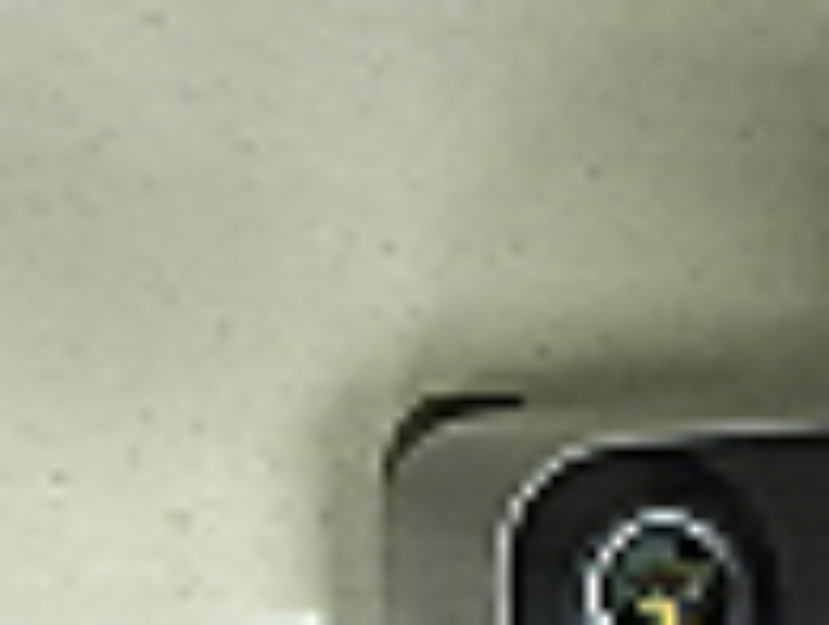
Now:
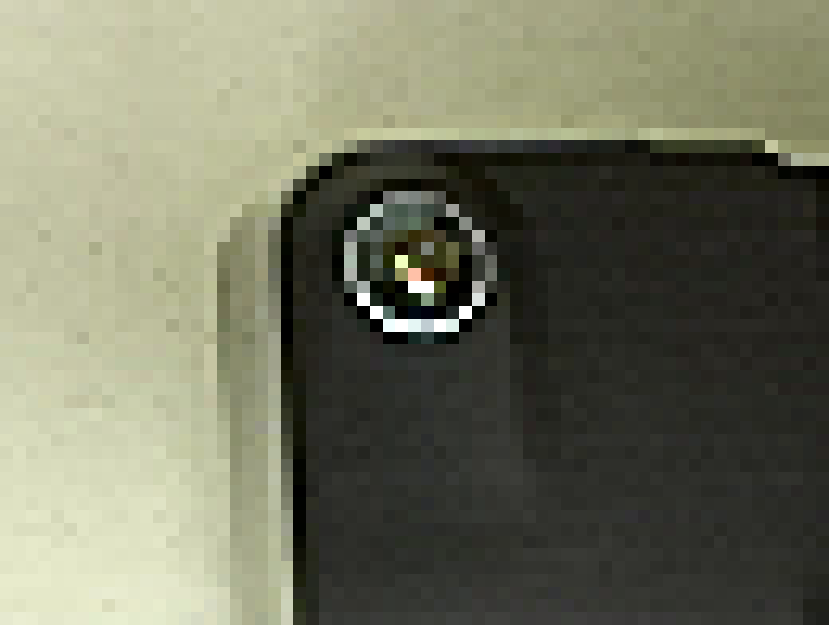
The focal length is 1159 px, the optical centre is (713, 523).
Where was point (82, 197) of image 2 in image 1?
[186, 372]
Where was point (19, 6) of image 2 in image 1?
[120, 161]
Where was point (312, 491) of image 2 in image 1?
out of view
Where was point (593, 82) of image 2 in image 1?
[720, 237]
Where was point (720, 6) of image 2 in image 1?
out of view
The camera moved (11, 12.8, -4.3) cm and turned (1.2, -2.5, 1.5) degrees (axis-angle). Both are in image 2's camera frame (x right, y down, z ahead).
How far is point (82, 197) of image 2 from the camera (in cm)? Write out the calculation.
In image 1: (186, 372)
Lens distortion: small
With the camera's turn undone = (186, 372) rotated by (-1.2, 2.5, -1.5) degrees = (244, 412)
Parallax in y = 412 - 197 = 215 px
Pixels from centre = 412 - 523 = -111 px
Depth = (focal length * move down - pixels from centre * move ahead) / parallax = (1159 * 12.8 - (-111) * (-4.3)) / 215 = (14835.2 - 477.3) / 215 = 14357.9 / 215 = 66.8 cm
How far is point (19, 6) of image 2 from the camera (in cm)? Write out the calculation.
In image 1: (120, 161)
Lens distortion: small
With the camera's turn undone = (120, 161) rotated by (-1.2, 2.5, -1.5) degrees = (177, 209)
Parallax in y = 209 - 6 = 203 px
Pixels from centre = 209 - 523 = -314 px
Depth = (focal length * move down - pixels from centre * move ahead) / parallax = (1159 * 12.8 - (-314) * (-4.3)) / 203 = (14835.2 - 1350.2) / 203 = 13485 / 203 = 66.4 cm
